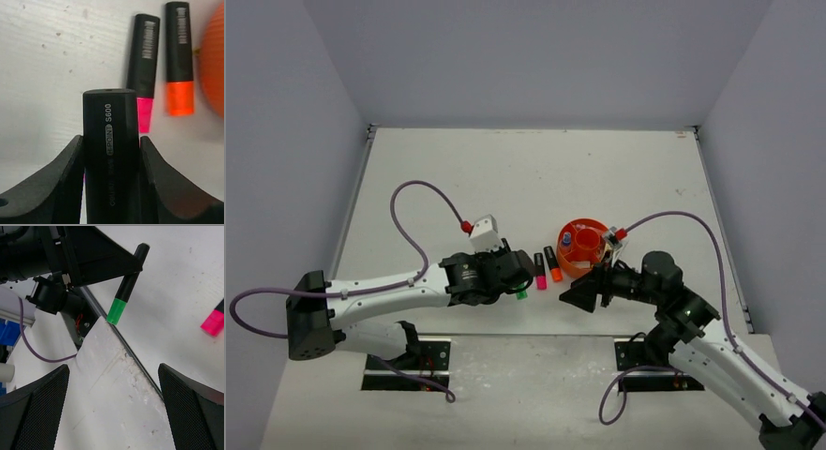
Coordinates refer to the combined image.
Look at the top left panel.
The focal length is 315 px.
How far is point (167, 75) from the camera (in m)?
0.296
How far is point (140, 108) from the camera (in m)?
0.277
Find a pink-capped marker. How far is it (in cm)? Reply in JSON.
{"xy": [143, 78], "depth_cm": 27.5}
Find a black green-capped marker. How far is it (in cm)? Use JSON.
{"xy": [110, 188], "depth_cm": 14.1}
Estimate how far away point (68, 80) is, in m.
0.265
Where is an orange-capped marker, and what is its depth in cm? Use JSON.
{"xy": [179, 58], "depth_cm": 28.8}
